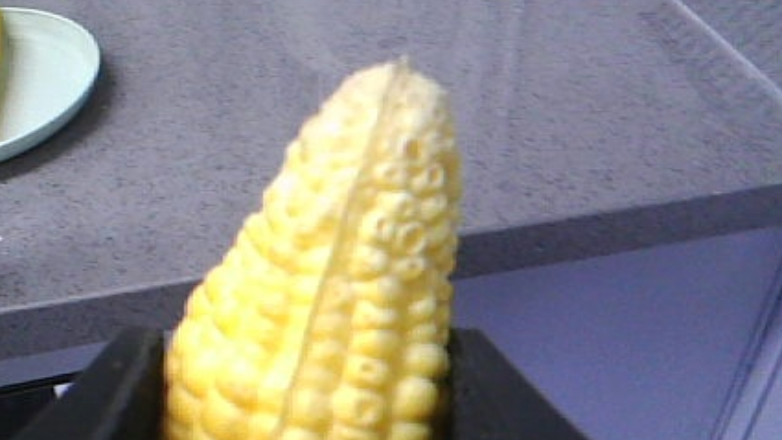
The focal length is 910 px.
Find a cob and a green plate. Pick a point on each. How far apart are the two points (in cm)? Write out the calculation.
Cob: at (300, 437), depth ≈ 9.6 cm
Green plate: at (48, 69), depth ≈ 68.1 cm
Difference in the image plane ≈ 21.6 cm
Depth difference = 68.1 − 9.6 = 58.5 cm
Total distance = √(difference in the image plane² + depth difference²) = √(21.6² + 58.5²) = 62.4 cm
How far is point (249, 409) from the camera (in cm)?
9.7
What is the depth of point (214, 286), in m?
0.11
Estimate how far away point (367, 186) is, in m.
0.10
